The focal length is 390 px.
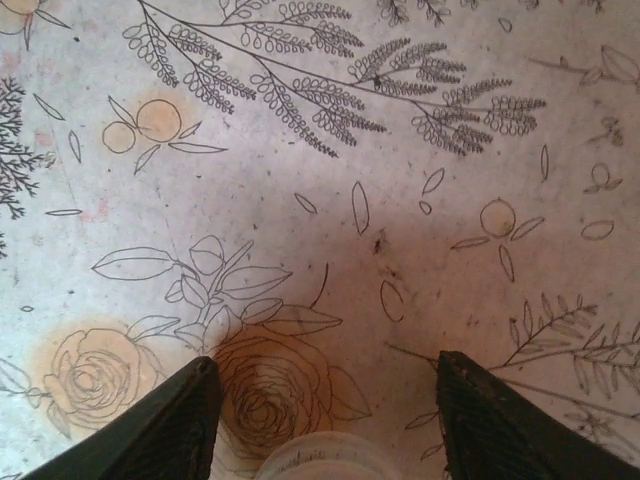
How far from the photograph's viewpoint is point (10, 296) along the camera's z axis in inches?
3.85

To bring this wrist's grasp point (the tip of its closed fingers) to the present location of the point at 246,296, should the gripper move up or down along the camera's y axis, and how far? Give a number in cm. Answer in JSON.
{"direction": "up", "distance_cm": 1.9}

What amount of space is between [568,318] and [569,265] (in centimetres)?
1.3

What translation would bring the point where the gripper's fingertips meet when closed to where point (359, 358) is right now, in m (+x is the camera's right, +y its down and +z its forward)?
(0.008, -0.003, 0.002)

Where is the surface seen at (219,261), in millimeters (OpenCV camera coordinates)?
(-26, 4, 98)

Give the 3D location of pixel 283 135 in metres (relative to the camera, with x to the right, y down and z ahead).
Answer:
(-0.010, -0.027, 0.098)

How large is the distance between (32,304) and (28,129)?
0.044 meters

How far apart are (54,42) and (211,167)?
0.051 metres

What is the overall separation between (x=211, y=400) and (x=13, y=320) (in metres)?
0.055

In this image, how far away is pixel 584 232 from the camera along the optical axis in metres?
0.098

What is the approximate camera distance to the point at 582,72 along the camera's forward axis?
0.098 meters

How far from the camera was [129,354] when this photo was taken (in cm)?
9.8

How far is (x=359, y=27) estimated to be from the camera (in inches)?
3.84

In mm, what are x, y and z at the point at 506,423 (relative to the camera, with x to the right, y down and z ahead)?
(30, 29, 63)

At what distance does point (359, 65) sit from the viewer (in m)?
0.098

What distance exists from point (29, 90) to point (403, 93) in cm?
9.5

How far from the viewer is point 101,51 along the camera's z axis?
3.84 inches

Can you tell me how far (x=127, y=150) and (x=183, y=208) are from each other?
21 millimetres

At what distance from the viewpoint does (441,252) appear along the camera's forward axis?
0.098 metres

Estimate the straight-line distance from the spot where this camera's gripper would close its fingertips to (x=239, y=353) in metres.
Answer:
0.023

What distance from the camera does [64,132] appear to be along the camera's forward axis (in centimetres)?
9.8

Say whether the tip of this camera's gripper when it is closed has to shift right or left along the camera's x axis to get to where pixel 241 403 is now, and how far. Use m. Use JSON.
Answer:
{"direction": "left", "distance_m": 0.022}
